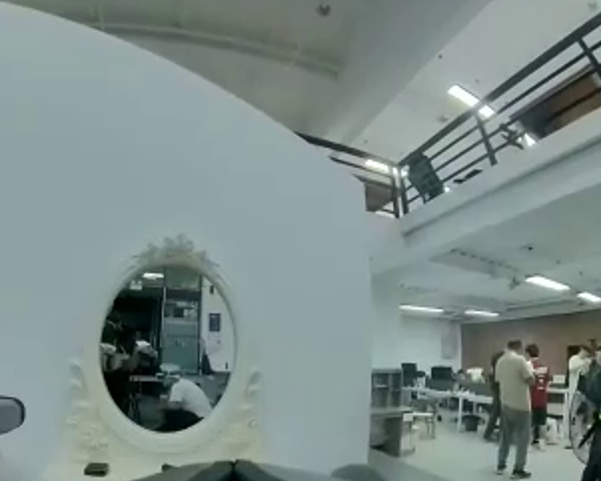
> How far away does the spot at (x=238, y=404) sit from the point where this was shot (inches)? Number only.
34.2
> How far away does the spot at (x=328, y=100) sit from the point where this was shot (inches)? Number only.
210.8
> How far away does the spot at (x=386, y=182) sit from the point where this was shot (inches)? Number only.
156.2
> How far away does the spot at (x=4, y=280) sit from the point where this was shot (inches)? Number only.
25.7
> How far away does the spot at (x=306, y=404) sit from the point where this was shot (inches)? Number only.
39.1
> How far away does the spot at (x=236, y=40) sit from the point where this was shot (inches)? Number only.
168.0
